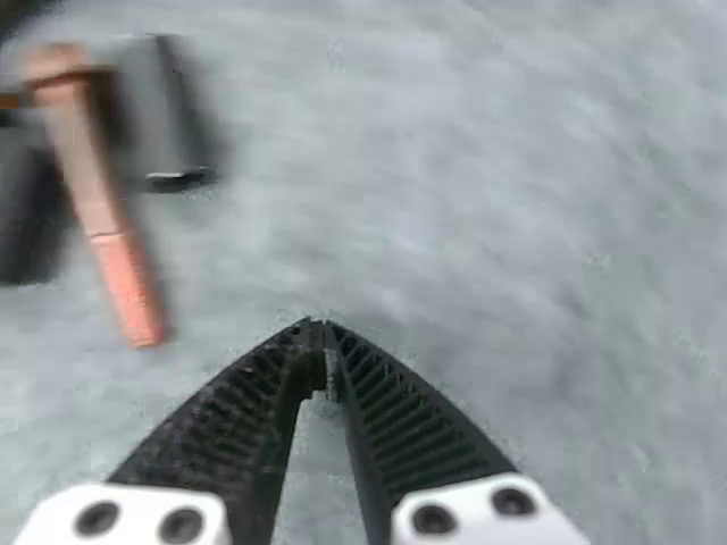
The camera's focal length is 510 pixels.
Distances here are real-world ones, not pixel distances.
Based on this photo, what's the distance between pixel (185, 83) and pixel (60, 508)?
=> I get 10.0 centimetres.
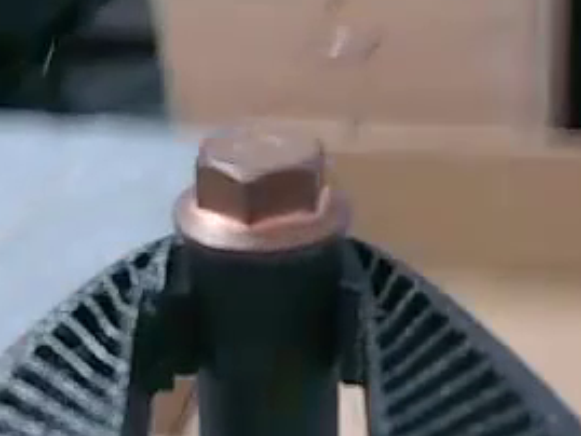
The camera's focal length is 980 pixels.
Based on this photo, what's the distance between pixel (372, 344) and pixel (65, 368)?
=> I get 3.2 centimetres.
